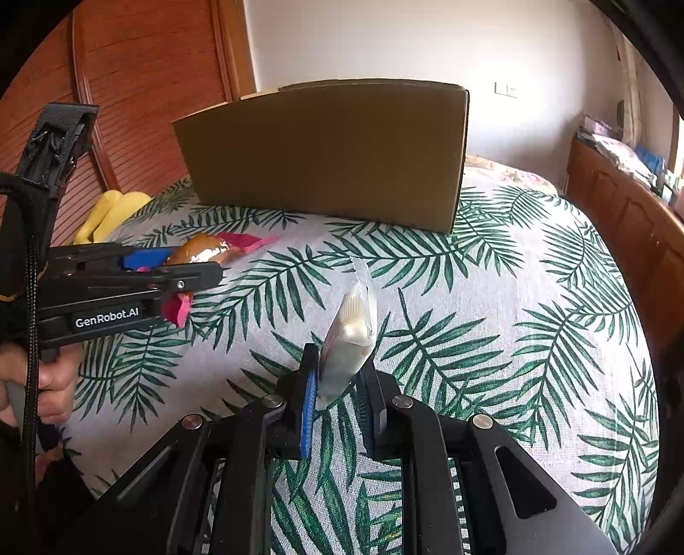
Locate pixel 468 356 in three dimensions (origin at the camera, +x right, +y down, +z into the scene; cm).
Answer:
(7.5, 4.1, 13.0)

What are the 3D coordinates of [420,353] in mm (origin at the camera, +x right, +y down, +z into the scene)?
(47, 39, 136)

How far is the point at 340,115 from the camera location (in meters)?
0.167

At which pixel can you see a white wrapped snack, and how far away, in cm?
(351, 337), 8.2 cm

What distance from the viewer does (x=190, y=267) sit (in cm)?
14.4

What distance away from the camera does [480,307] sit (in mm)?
153

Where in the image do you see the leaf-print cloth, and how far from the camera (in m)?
[513, 299], 0.153 m

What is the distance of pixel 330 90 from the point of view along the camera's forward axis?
15.4 cm

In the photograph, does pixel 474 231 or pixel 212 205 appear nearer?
pixel 474 231

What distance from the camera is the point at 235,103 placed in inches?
7.18

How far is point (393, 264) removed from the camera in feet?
0.622

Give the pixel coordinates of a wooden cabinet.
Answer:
[632, 222]

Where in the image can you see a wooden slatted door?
(128, 86)

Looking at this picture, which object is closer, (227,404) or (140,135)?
(227,404)

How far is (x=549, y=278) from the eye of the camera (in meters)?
0.160

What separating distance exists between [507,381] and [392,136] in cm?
17.6

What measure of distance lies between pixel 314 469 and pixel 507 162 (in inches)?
84.64

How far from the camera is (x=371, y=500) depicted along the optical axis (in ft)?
0.275

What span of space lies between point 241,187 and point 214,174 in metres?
0.041

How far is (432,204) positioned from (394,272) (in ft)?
0.220

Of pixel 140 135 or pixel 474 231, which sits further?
pixel 140 135
